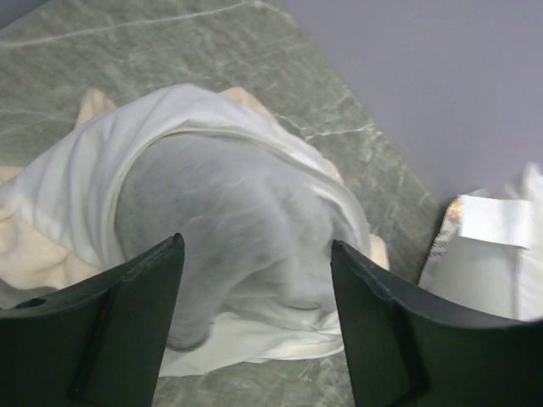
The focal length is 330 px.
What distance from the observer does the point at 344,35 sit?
532 millimetres

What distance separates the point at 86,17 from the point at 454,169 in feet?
2.093

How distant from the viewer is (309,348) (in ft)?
1.393

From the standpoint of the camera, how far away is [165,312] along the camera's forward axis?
0.125 meters

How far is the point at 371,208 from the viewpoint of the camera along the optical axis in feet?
1.902

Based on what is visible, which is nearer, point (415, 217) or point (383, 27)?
point (383, 27)

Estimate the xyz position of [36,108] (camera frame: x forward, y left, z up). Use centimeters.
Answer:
(31.4, 22.3, 9.3)

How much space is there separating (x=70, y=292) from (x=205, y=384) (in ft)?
1.089

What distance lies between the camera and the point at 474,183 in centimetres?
64.4

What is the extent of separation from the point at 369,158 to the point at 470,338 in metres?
0.582

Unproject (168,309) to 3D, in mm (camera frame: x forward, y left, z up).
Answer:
(129, 40, -40)

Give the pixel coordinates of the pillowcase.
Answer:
[229, 220]

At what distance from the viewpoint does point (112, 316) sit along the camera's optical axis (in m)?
0.084

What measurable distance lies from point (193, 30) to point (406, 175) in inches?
18.51

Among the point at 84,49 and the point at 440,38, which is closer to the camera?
the point at 84,49

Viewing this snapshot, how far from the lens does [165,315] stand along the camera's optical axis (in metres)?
0.125

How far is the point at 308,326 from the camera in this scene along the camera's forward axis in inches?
16.99

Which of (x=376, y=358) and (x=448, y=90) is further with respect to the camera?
(x=448, y=90)
